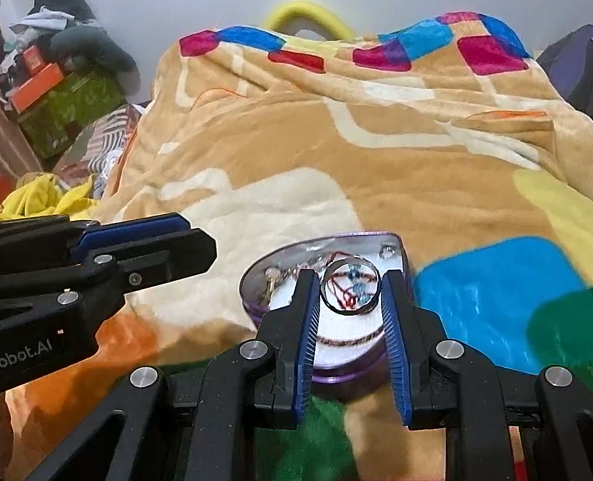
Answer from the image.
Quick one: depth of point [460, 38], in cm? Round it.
52

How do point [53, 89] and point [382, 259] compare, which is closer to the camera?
point [382, 259]

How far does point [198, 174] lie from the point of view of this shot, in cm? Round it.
36

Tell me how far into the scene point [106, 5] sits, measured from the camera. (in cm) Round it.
130

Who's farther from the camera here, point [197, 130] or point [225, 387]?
point [197, 130]

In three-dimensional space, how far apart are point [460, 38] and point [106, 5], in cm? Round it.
167

